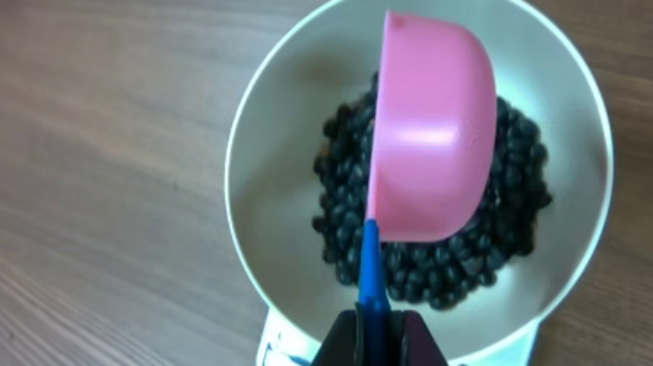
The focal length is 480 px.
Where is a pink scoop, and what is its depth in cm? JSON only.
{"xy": [437, 96], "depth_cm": 12.8}
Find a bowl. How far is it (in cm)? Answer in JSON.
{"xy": [317, 67], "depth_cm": 25.0}
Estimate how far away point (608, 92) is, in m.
0.273
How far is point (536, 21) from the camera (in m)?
0.190
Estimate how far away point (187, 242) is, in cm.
35.0
